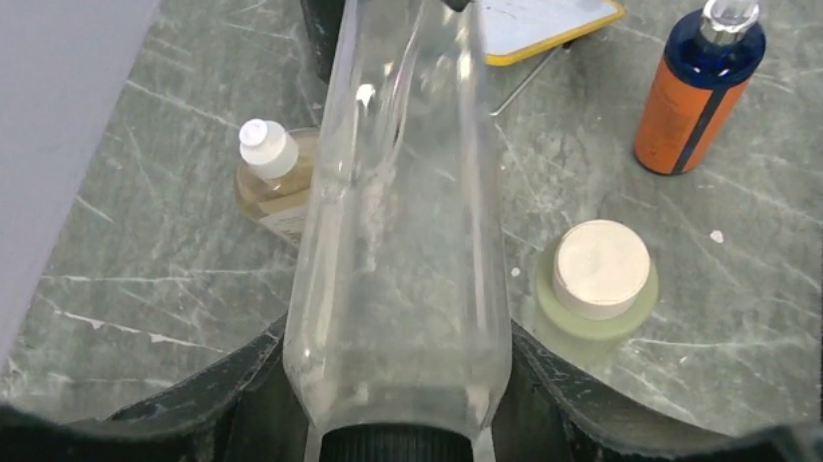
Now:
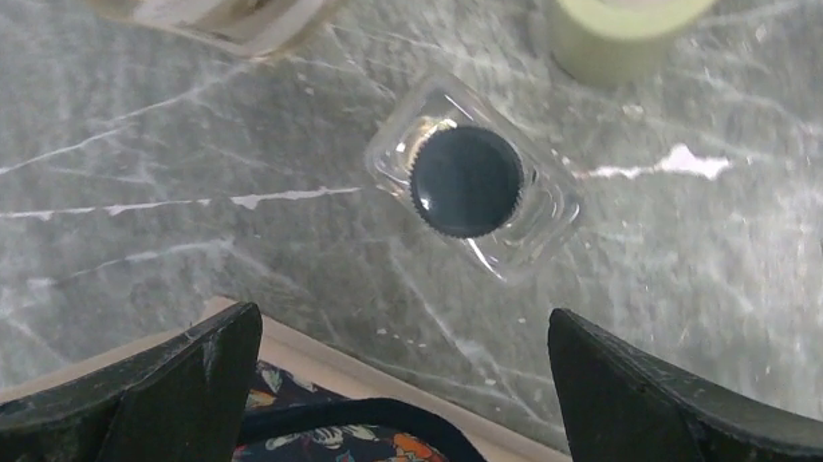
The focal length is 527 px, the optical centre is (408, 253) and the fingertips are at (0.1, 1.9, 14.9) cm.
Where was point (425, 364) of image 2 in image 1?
out of view
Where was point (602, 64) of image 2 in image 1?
[565, 346]
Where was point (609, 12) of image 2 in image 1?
[570, 315]
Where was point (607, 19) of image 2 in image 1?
[568, 319]
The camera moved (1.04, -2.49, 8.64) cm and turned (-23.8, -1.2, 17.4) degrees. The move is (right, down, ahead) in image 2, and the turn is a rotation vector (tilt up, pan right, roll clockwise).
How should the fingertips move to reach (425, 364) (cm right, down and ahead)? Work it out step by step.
Same point in image 1: out of view, so can't triangulate
Estimated depth ≈ 36.8 cm
Right of the camera = (x - centre x) × depth / focal length = (425 - 408) × 36.8 / 527 = 1.2 cm
Down from the camera = (y - centre y) × depth / focal length = (364 - 253) × 36.8 / 527 = 7.8 cm
Offset = (right, down, depth) - fingertips = (1.2, 7.8, 36.8) - (0.1, 1.9, 14.9) = (1.1, 5.9, 21.9) cm
If I closed now, would that point be between the fingertips? no
